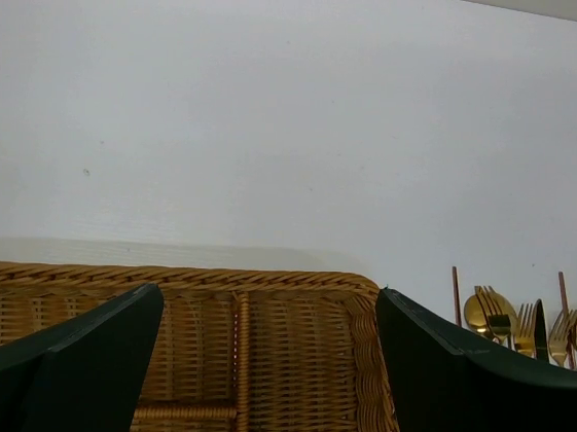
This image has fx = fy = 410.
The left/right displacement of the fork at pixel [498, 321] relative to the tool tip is 22.8 cm right.
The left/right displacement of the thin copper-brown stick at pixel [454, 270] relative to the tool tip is 18.7 cm right.
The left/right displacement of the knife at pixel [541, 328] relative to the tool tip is 28.3 cm right.
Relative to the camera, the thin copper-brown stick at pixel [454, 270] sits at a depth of 42.6 cm.
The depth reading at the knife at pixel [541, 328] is 42.9 cm.
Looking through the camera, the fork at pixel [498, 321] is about 41.3 cm away.
